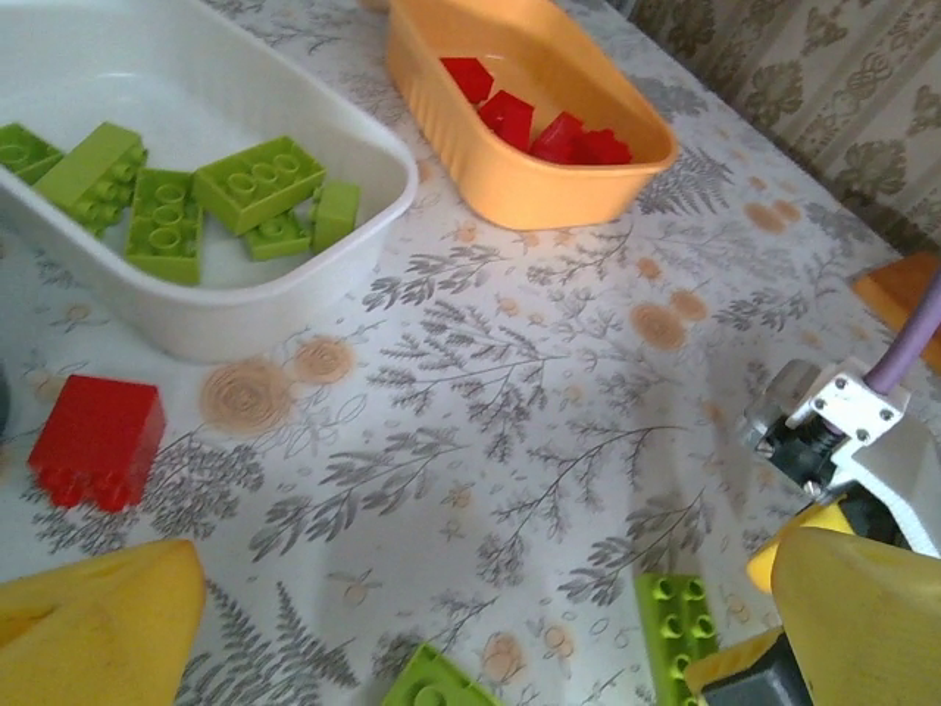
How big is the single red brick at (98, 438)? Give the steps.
Real size ≈ 4.9 cm
Edge pixels: (76, 504), (118, 380)
Size in the image = √((118 − 76)² + (504 − 380)²) = 131 px
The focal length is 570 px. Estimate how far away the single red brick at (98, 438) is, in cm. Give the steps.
Depth = focal length × real size ÷ size in the image = 570 × 4.9 ÷ 131 = 21.3 cm
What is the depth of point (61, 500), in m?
0.21
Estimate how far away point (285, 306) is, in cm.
25.0
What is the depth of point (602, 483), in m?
0.30
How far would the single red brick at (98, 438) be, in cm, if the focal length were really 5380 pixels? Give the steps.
Depth = focal length × real size ÷ size in the image = 5380 × 4.9 ÷ 131 = 201.2 cm
